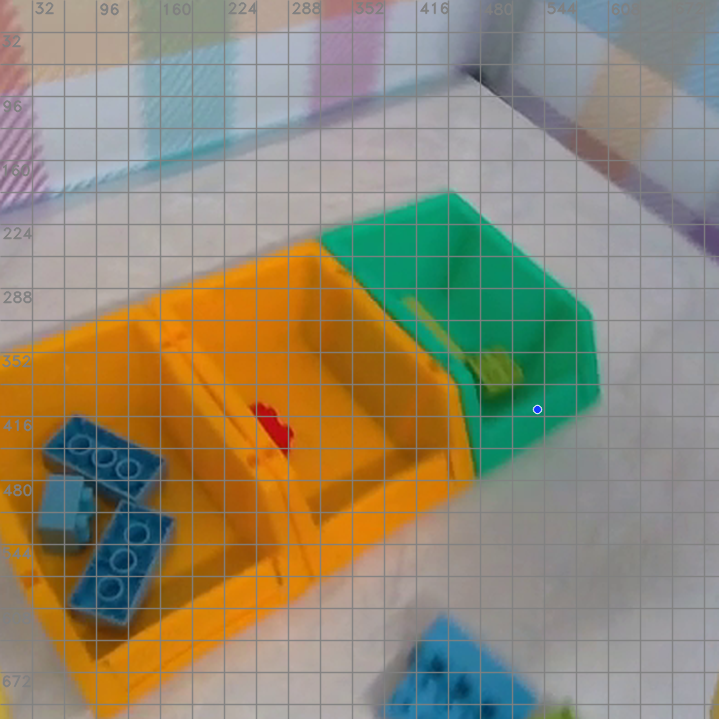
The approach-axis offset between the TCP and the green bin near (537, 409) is 34.5 cm.
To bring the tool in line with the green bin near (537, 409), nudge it right.
